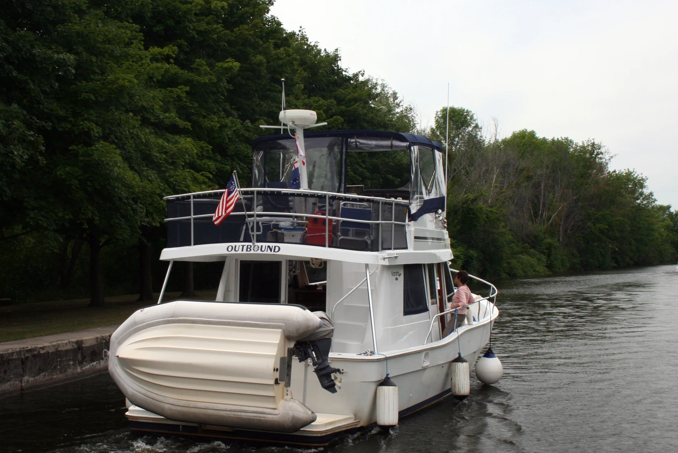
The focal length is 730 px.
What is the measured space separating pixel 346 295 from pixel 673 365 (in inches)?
394

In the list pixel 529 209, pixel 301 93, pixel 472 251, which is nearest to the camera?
pixel 301 93

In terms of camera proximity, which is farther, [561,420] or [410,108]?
[410,108]

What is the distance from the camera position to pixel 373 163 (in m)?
33.1

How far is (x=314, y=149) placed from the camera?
12.4 metres

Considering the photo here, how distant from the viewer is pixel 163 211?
20671mm

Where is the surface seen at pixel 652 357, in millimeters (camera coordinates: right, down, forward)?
(7505, 3126, 17817)

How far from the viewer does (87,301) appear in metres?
28.5

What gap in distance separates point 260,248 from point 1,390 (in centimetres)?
646

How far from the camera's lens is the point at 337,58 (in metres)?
42.4

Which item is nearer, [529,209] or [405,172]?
[405,172]

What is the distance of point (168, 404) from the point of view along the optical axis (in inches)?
339

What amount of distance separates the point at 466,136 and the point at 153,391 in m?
59.1

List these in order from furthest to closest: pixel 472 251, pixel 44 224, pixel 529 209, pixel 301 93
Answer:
1. pixel 529 209
2. pixel 472 251
3. pixel 301 93
4. pixel 44 224

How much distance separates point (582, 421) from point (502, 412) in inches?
50.3

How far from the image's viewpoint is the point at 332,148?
1240cm

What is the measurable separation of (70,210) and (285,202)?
984 cm

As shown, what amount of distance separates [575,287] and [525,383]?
30083 mm

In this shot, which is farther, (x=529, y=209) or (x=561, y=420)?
(x=529, y=209)

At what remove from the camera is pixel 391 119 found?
49.6m

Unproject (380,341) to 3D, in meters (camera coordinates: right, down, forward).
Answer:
(0.59, 1.63, 10.36)

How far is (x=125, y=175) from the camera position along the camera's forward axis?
18143 mm

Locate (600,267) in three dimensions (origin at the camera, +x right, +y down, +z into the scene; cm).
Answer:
(2715, 421, 7719)
